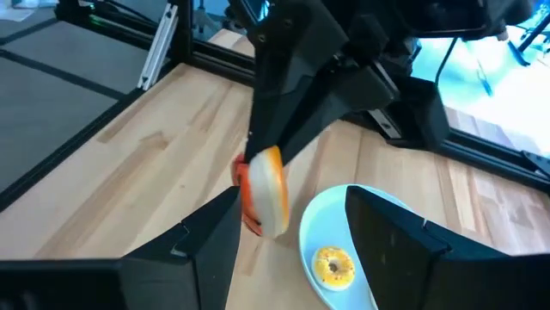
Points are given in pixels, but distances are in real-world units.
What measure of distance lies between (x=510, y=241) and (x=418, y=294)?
473mm

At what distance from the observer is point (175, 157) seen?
393 millimetres

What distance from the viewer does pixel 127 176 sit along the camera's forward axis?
357 mm

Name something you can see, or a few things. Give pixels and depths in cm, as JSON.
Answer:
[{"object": "yellow mini", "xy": [333, 266], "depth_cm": 31.7}, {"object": "light-blue plate", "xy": [330, 222], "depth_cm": 36.6}]

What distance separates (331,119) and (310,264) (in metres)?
0.227

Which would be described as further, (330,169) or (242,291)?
(330,169)

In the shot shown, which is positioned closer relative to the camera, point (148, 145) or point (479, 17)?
point (479, 17)

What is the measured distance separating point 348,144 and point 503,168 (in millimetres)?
288

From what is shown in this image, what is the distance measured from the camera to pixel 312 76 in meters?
0.136

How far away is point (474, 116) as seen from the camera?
0.630 m

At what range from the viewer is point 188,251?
6.0 centimetres

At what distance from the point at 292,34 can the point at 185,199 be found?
27.0 centimetres

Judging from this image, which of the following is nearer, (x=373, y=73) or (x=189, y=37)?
(x=373, y=73)

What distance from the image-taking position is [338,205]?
383 millimetres

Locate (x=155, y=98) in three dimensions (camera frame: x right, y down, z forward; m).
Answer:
(-0.198, -0.094, 0.466)

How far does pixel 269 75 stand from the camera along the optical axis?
0.146 meters

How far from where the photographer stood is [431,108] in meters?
0.163

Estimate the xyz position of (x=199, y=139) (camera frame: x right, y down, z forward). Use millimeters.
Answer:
(-112, -23, 425)
